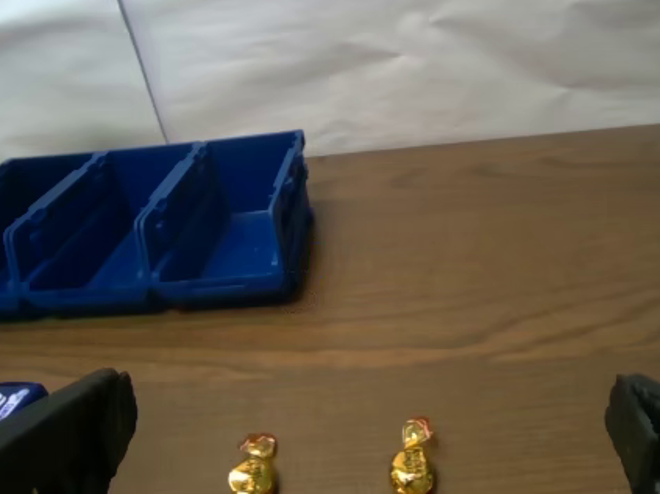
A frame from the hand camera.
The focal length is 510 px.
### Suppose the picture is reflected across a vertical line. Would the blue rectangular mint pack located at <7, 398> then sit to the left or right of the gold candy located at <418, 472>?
right

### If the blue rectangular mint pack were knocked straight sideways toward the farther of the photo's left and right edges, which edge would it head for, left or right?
right

